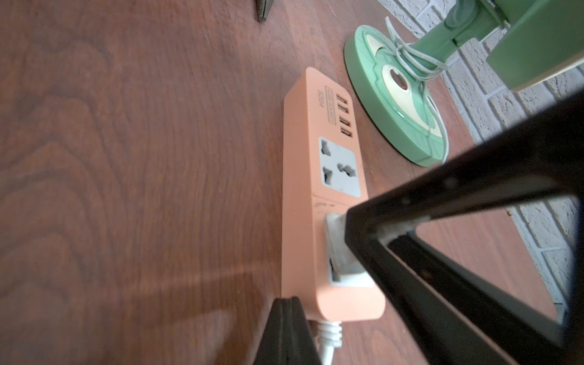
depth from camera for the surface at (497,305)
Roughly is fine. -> Approx. 5 centimeters
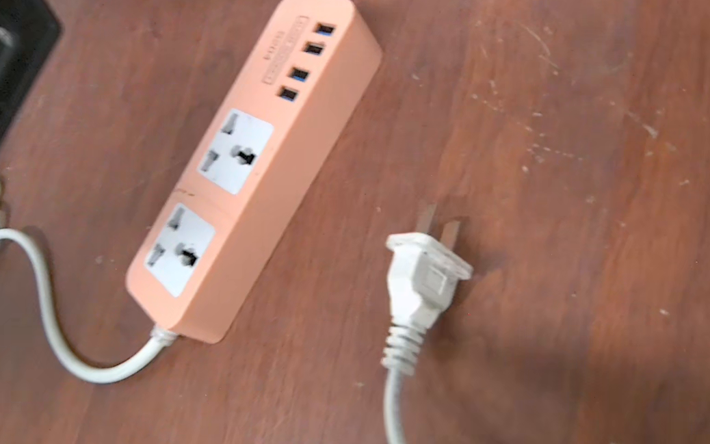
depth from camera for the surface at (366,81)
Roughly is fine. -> Approx. 23 centimeters
